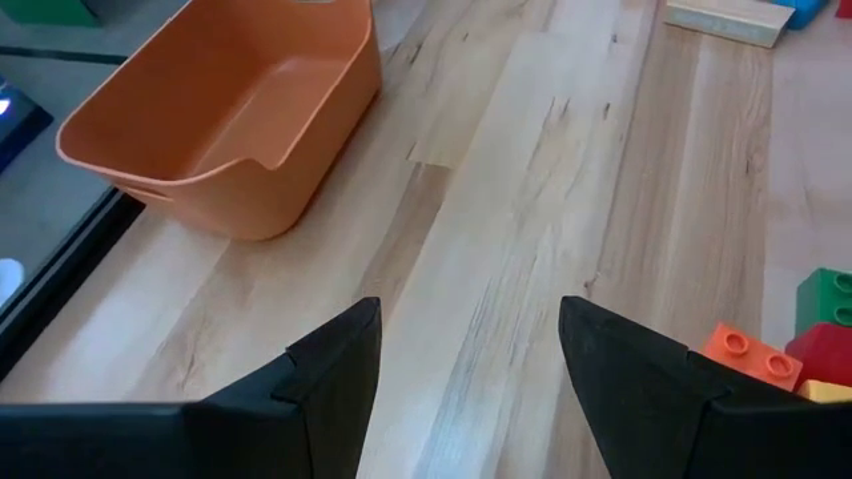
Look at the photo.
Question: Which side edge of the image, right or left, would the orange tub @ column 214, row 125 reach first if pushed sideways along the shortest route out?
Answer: left

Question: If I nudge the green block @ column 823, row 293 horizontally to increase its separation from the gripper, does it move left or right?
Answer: right

